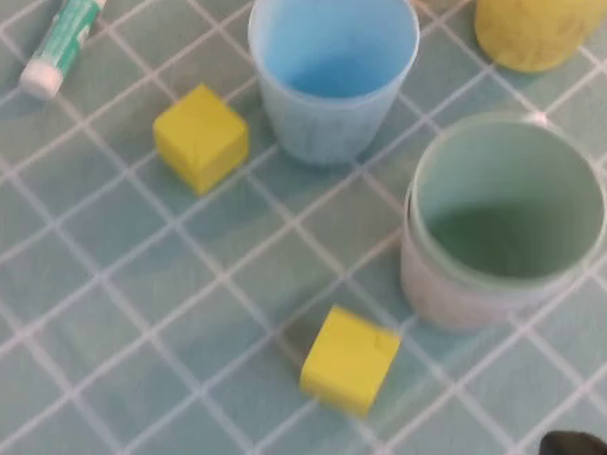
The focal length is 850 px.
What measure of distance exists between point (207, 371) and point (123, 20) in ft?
0.700

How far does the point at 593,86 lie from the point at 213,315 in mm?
247

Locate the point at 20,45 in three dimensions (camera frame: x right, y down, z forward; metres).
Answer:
(-0.160, -0.102, 0.486)

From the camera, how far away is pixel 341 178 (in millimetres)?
457

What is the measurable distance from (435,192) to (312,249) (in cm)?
8.2

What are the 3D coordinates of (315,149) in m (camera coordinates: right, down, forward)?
(0.006, -0.039, 0.430)

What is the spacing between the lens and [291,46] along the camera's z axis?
435 millimetres

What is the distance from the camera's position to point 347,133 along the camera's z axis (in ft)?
1.345

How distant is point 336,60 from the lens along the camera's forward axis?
1.491ft

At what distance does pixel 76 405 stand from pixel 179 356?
5.4cm

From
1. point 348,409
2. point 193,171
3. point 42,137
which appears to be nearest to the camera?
point 348,409

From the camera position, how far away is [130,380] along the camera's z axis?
1.346 feet

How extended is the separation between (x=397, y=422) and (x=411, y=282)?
6.9 centimetres

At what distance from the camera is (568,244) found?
0.362 meters

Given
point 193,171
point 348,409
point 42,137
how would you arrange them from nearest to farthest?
point 348,409 < point 193,171 < point 42,137

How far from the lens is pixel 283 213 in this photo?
44.8 centimetres

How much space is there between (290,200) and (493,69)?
13.9 centimetres

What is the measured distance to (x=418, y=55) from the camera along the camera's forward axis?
489mm

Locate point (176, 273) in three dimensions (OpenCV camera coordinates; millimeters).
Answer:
(-65, 24, 433)

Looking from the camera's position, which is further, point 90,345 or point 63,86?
point 63,86

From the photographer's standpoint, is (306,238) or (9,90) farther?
(9,90)

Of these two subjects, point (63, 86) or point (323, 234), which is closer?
point (323, 234)

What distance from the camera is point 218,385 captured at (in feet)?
1.345
